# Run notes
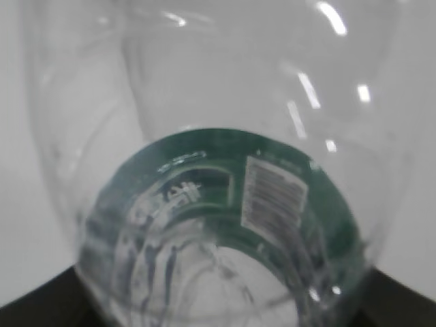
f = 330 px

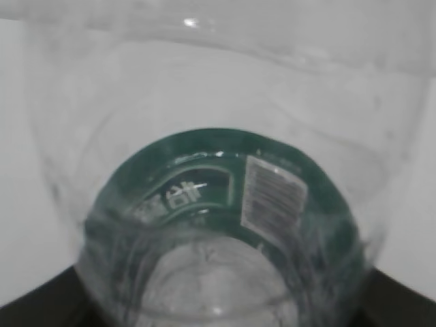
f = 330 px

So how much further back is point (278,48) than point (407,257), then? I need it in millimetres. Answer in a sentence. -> The camera's distance to point (278,48) is greater than its distance to point (407,257) by 175 mm.
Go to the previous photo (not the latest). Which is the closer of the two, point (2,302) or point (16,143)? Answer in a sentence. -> From the camera's viewpoint, the closer of point (2,302) and point (16,143) is point (2,302).
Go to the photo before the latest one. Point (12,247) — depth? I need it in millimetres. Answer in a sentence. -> The z-distance from the camera to point (12,247) is 270 mm.
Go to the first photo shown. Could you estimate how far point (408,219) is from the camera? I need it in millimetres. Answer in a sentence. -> Point (408,219) has a depth from the camera of 318 mm.
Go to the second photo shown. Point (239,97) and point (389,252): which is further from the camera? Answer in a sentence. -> Of point (239,97) and point (389,252), the one sitting further away is point (239,97).
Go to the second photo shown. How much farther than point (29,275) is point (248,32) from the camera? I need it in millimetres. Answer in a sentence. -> The difference in camera distance, point (248,32) minus point (29,275), is 202 mm.
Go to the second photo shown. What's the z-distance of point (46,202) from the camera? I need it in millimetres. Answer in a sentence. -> Seen from the camera, point (46,202) lies at a depth of 199 mm.
